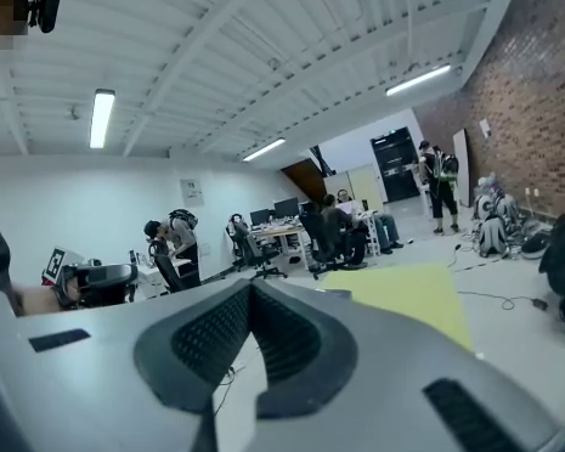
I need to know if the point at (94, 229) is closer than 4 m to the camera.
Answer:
yes
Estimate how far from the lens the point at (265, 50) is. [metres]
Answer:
1.51
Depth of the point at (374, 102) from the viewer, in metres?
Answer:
3.25
